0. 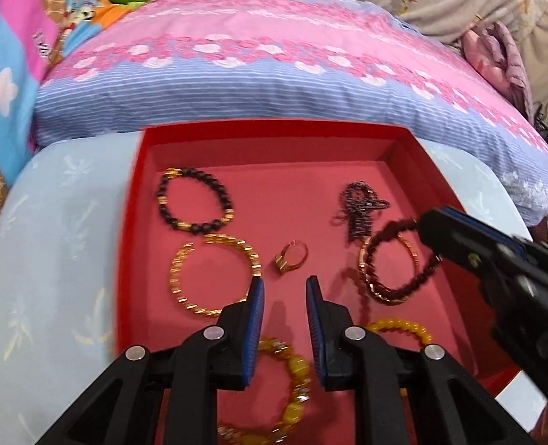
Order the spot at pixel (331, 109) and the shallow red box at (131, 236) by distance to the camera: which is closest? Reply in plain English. Measured from the camera, the closer of the spot at pixel (331, 109) and the shallow red box at (131, 236) is the shallow red box at (131, 236).
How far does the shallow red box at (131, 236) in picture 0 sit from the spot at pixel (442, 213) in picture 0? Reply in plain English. Between the spot at pixel (442, 213) in picture 0 and the shallow red box at (131, 236) in picture 0, the distance is 0.167 m.
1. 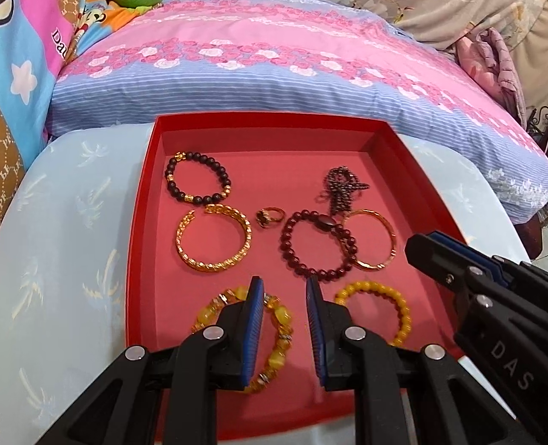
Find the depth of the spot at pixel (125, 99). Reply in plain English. In this image, the depth of the spot at pixel (125, 99) is roughly 0.282 m.
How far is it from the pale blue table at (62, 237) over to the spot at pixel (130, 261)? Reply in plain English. The distance of the pale blue table at (62, 237) from the spot at pixel (130, 261) is about 0.119 m.
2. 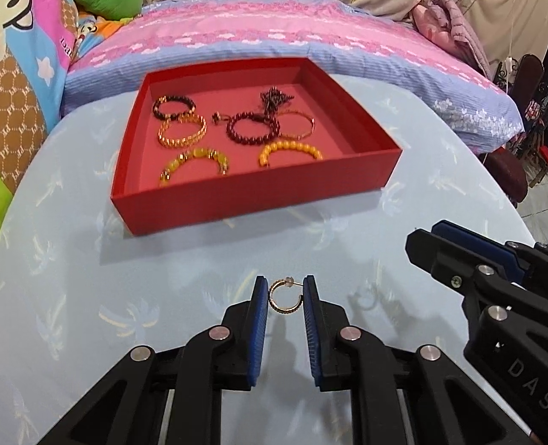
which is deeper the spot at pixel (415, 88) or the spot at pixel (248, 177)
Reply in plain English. Of the two, the spot at pixel (415, 88) and the spot at pixel (248, 177), the farther is the spot at pixel (415, 88).
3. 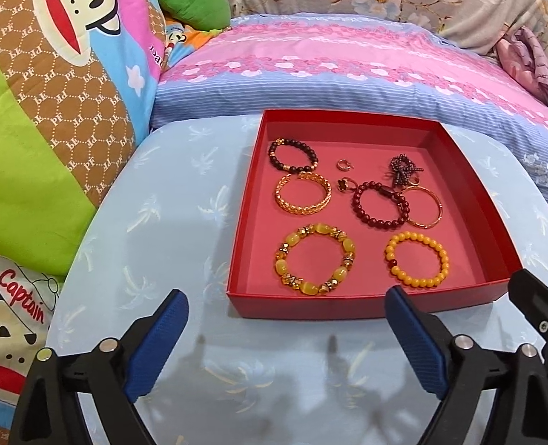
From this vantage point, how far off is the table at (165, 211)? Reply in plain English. The image puts the table at (165, 211) at a depth of 0.277 m.
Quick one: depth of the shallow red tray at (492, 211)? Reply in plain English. In this image, the depth of the shallow red tray at (492, 211) is roughly 0.190 m.
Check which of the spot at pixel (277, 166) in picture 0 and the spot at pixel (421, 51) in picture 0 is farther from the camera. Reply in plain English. Comparing the spot at pixel (277, 166) in picture 0 with the spot at pixel (421, 51) in picture 0, the object at greater depth is the spot at pixel (421, 51) in picture 0.
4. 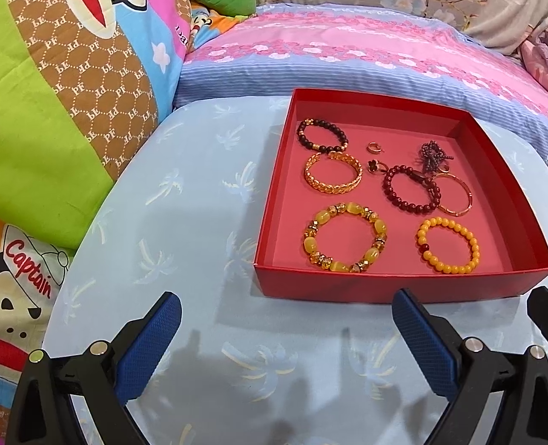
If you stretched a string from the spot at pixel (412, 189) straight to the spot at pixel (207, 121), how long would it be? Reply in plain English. Going straight from the spot at pixel (412, 189) to the spot at pixel (207, 121) covers 0.288 m.
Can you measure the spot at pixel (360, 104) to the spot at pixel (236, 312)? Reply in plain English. A straight line from the spot at pixel (360, 104) to the spot at pixel (236, 312) would be 0.277 m long.
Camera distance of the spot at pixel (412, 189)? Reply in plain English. The spot at pixel (412, 189) lies at roughly 0.242 m from the camera.
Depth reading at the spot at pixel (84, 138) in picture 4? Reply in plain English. The spot at pixel (84, 138) in picture 4 lies at roughly 0.239 m from the camera.
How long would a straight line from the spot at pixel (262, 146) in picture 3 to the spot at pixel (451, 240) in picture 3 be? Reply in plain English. The distance separating the spot at pixel (262, 146) in picture 3 and the spot at pixel (451, 240) in picture 3 is roughly 0.236 m.
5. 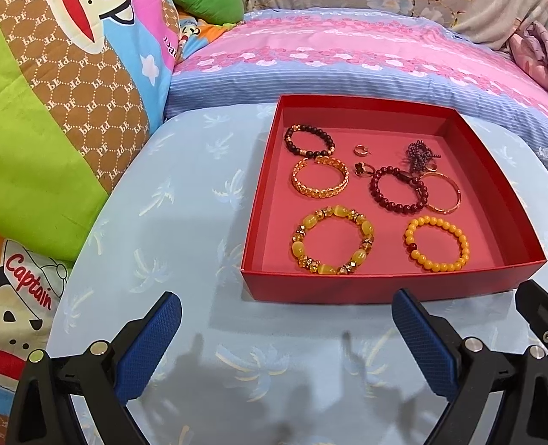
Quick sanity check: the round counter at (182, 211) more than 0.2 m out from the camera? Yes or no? yes
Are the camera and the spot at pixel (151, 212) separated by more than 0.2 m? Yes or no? yes
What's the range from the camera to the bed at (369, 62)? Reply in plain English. The depth at the bed at (369, 62) is 0.414 m.
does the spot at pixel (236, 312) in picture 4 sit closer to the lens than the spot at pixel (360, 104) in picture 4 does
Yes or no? yes
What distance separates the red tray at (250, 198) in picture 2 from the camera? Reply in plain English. The depth at the red tray at (250, 198) in picture 2 is 0.204 m.
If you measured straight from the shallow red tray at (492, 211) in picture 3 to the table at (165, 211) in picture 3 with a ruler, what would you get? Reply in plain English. The real-world distance between the shallow red tray at (492, 211) in picture 3 and the table at (165, 211) in picture 3 is approximately 0.347 m.
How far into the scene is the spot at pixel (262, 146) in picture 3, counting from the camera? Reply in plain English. From where the picture was taken, the spot at pixel (262, 146) in picture 3 is about 0.299 m away.
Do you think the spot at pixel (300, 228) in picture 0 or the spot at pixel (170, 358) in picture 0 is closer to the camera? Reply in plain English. Of the spot at pixel (300, 228) in picture 0 and the spot at pixel (170, 358) in picture 0, the lower depth value goes to the spot at pixel (170, 358) in picture 0.
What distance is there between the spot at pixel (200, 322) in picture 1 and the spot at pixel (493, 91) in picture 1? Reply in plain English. As the crow flies, the spot at pixel (200, 322) in picture 1 to the spot at pixel (493, 91) in picture 1 is 1.166 m.
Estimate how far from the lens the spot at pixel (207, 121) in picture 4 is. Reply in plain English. The spot at pixel (207, 121) in picture 4 appears at a camera distance of 0.352 m.
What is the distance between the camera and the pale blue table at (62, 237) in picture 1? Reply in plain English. The camera is separated from the pale blue table at (62, 237) in picture 1 by 0.177 m.
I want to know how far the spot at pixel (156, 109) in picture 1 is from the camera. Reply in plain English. The spot at pixel (156, 109) in picture 1 lies at roughly 0.299 m from the camera.
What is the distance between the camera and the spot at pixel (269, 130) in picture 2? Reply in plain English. The camera sees the spot at pixel (269, 130) in picture 2 at a depth of 0.294 m.
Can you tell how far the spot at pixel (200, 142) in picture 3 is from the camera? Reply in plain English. The image puts the spot at pixel (200, 142) in picture 3 at a depth of 0.360 m.
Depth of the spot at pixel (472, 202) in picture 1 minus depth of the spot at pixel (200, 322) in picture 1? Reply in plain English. How much farther the spot at pixel (472, 202) in picture 1 is than the spot at pixel (200, 322) in picture 1 from the camera: 0.122 m.
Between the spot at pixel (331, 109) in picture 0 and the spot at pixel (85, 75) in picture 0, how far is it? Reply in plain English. Between the spot at pixel (85, 75) in picture 0 and the spot at pixel (331, 109) in picture 0, the distance is 0.333 m.
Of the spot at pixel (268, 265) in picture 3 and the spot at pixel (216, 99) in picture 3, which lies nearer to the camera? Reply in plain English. For the spot at pixel (268, 265) in picture 3 versus the spot at pixel (216, 99) in picture 3, closer to the camera is the spot at pixel (268, 265) in picture 3.
